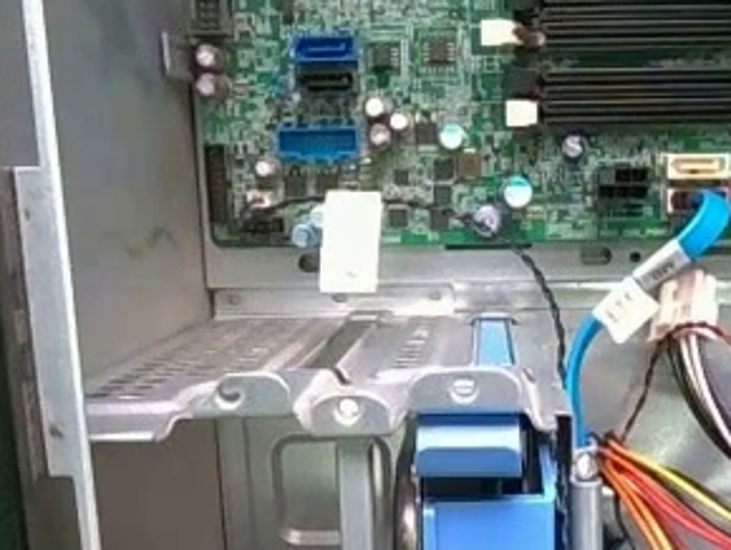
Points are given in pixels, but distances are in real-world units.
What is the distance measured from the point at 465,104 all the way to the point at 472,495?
15.5 centimetres

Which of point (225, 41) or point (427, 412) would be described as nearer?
point (427, 412)

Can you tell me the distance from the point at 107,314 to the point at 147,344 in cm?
2.5

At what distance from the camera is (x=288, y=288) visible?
30.5cm

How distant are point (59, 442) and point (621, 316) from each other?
138mm

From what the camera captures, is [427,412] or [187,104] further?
[187,104]

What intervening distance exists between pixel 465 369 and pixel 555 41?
0.499 ft

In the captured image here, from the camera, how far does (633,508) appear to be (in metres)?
0.247

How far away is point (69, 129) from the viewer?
219 millimetres

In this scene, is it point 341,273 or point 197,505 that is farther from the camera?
point 197,505

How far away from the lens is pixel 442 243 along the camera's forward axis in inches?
11.46

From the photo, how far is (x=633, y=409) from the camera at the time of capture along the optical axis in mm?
298

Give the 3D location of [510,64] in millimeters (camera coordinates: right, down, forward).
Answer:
(38, -54, 265)

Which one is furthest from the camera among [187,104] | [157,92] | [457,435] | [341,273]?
[187,104]

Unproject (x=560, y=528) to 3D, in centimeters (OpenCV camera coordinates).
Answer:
(3.3, 4.2, 16.2)

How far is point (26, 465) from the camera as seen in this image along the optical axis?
14.7cm

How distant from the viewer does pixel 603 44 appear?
0.276 meters

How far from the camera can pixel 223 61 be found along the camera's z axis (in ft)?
0.951

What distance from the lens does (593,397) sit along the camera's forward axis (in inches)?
11.80

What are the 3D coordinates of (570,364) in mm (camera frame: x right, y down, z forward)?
(50, 22, 239)

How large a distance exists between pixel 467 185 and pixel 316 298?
0.057 meters

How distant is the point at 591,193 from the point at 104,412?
0.167 metres

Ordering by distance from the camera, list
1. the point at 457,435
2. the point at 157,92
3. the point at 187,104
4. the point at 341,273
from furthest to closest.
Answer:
1. the point at 187,104
2. the point at 157,92
3. the point at 341,273
4. the point at 457,435
